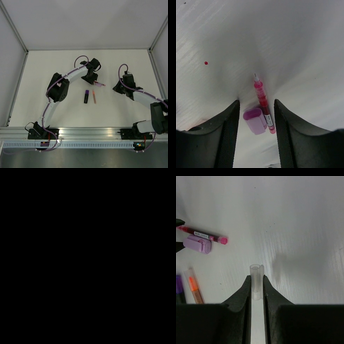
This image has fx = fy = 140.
From the thin pink pen @ (x=261, y=95) to the spot at pixel (x=260, y=123) it is 41 mm.
A straight line from the spot at pixel (x=248, y=5) to the spot at pixel (x=298, y=161) would be 93 mm long.
The range from the camera to the thin pink pen @ (x=261, y=95) is 142 mm.
From the viewpoint of this photo, the spot at pixel (x=260, y=123) is 163 mm away.
